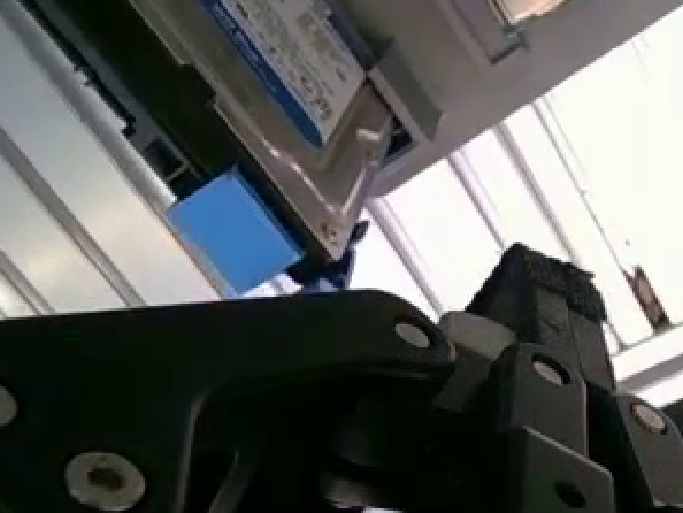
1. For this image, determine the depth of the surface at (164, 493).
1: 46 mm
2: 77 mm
2
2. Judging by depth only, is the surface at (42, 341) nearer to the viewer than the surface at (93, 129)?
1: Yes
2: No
1
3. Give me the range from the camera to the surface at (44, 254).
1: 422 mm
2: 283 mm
1
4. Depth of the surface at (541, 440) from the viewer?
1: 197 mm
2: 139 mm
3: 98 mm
3
